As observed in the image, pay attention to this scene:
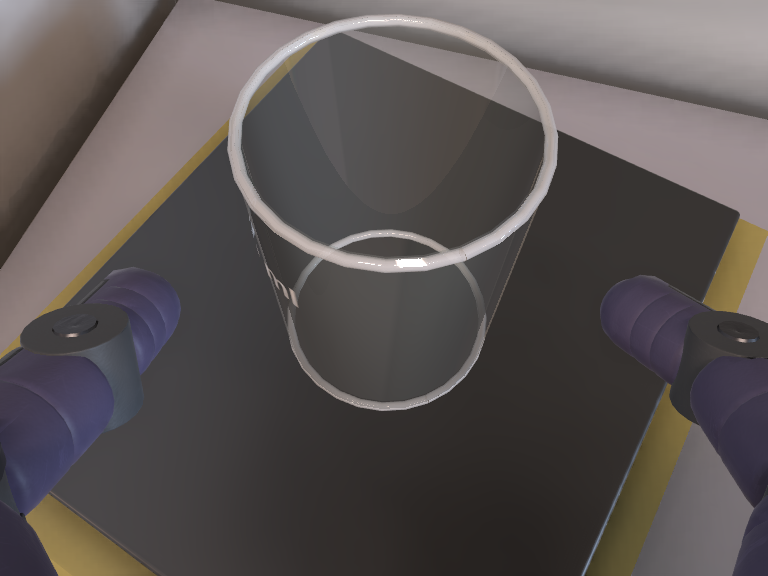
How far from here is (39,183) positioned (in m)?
0.357

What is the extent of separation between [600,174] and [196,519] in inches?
7.52

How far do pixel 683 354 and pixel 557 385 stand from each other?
9.7 centimetres

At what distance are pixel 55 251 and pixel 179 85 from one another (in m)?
0.124

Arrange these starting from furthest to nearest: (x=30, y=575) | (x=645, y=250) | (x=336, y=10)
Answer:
1. (x=336, y=10)
2. (x=645, y=250)
3. (x=30, y=575)

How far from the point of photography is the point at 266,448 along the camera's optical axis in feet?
0.658

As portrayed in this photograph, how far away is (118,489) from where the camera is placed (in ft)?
0.637

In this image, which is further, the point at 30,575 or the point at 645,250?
the point at 645,250

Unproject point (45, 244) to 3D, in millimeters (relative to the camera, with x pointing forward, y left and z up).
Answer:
(330, 174, 22)

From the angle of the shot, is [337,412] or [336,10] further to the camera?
[336,10]

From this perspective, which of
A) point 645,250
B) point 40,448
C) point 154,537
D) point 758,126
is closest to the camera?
point 40,448

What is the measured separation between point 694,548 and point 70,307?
259 millimetres

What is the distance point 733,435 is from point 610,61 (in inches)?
13.55

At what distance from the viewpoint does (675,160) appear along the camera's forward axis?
36.0cm

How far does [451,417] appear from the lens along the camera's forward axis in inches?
8.10

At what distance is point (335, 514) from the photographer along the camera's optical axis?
0.191 metres

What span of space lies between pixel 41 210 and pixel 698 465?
0.346 metres

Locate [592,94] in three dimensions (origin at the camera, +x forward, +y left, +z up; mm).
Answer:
(382, -124, 115)

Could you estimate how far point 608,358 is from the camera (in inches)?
8.49

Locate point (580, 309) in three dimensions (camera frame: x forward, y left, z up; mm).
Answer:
(224, -69, -8)

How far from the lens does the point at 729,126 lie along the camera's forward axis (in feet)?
1.220

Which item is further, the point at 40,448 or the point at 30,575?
the point at 40,448

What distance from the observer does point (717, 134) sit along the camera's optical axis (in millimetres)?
369
